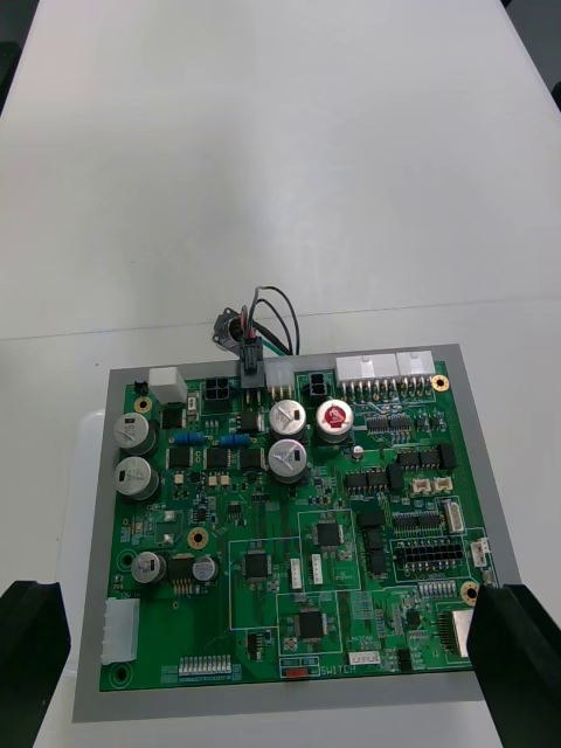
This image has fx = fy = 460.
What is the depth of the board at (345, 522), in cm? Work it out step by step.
Real span ≈ 17.3 cm
Opposite edges: (113, 535), (481, 515)
Apparent span = √((481 - 113)² + (535 - 515)²) = 369 px
Depth = focal length · real span / apparent span = 460 · 17.3 / 369 = 21.6 cm
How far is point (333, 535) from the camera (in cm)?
21.2
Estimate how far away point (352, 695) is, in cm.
18.5
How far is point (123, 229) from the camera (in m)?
0.501
